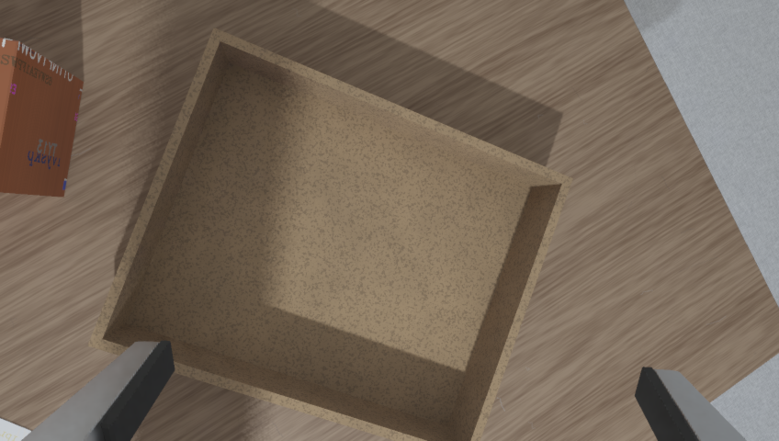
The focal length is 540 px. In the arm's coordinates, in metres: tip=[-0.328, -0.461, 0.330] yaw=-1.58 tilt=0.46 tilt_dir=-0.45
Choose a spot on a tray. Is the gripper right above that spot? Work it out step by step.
Tray: at (333, 251)
Spot straight below the gripper: (323, 254)
Gap right in the picture ≈ 0.007 m
Gap up in the picture ≈ 0.003 m
Picture right, in the arm's axes = (cos(yaw), sin(yaw)) = (cos(-1.58), sin(-1.58)) = (-0.009, -1.000)
Picture up, in the arm's axes = (-sin(yaw), cos(yaw)) = (1.000, -0.009)
Move = gap right · picture right + gap up · picture up = 0.007 · (-0.009, -1.000) + 0.003 · (1.000, -0.009) = (0.003, -0.007) m
New position = tip + move = (-0.328, -0.461) + (0.003, -0.007) = (-0.325, -0.468) m
Length of the move = √(0.003² + (-0.007)²) = 0.008 m
Lined up (within 0.02 m)? 0.008 < 0.02, so yes
